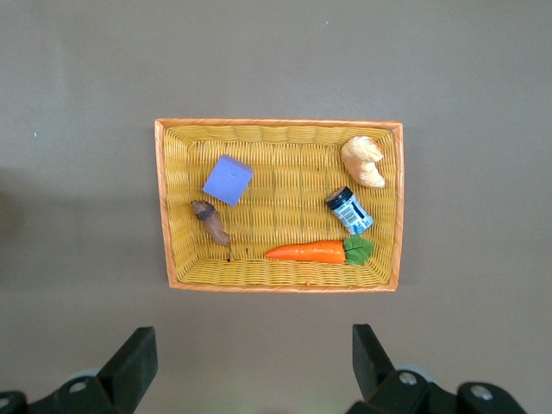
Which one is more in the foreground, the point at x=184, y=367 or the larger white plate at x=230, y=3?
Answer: not visible
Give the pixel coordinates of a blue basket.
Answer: no blue basket visible
What's the range from the camera to the point at x=515, y=22, in centimeters? Number only.
Answer: 55.7
How far does the camera sit from the point at x=272, y=391, in centimeters? Number only.
Answer: 66.9
Give a pixel on the orange-rimmed basket, and its distance along the optical axis in centimeters.
Answer: x=165, y=207, 53.8 cm
